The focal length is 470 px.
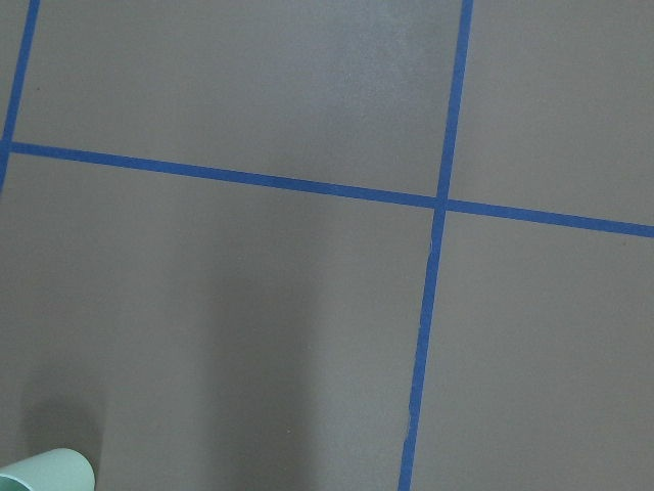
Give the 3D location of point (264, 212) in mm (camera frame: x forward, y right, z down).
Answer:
(426, -55, -29)

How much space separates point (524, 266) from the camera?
414 mm

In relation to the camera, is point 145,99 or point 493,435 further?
point 145,99

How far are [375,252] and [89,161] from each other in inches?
10.80

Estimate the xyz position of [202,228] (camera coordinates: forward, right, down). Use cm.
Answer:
(42.7, -11.0, -1.4)

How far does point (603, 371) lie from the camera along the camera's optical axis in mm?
406

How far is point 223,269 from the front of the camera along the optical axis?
0.423 meters

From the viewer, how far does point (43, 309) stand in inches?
16.81

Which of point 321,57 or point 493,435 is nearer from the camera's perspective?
point 493,435

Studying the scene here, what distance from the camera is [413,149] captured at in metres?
0.424

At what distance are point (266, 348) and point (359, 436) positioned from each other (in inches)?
4.35

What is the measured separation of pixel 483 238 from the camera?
0.417 m

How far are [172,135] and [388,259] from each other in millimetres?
227

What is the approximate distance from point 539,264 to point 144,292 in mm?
350

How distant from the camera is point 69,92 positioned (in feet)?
1.442

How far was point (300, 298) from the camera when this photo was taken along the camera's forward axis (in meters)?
0.419

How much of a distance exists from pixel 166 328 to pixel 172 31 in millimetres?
274

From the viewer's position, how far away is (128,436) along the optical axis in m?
0.417

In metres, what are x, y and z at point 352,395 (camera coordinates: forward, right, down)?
(0.412, 0.023, 0.131)

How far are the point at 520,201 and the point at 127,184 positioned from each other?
354mm
